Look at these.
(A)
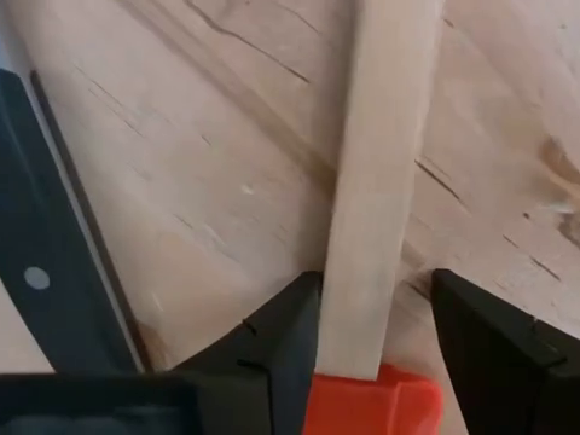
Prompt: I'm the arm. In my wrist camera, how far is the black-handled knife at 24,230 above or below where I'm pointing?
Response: 2.1 centimetres up

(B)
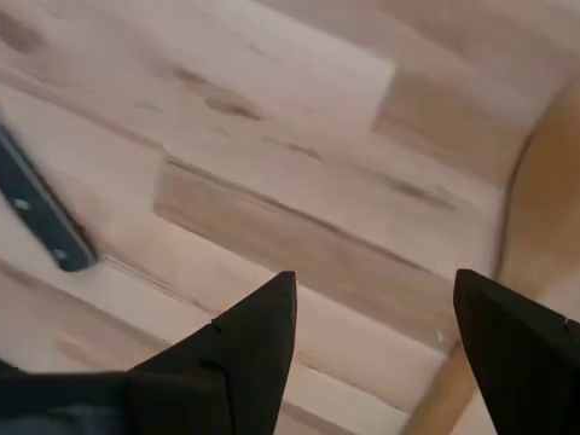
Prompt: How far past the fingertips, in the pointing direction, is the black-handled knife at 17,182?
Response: Around 13.2 centimetres

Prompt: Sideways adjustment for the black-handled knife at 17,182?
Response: 21.1 centimetres left

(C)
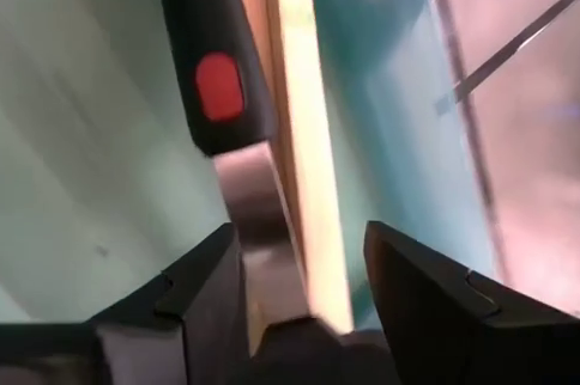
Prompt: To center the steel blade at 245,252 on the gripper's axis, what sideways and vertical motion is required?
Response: 1.8 centimetres left, 0.3 centimetres down

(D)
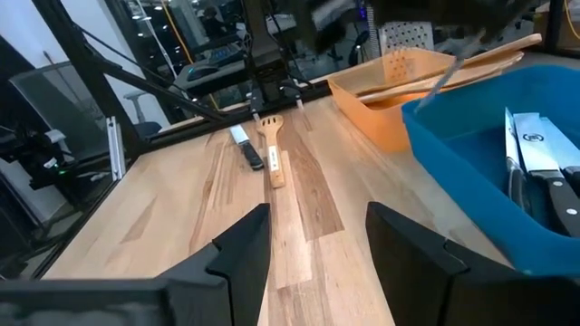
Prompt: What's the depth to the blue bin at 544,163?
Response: Around 29.2 centimetres

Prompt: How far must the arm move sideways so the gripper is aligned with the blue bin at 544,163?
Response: 23.7 centimetres right

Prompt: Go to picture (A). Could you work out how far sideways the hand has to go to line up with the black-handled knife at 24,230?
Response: 8.5 centimetres left

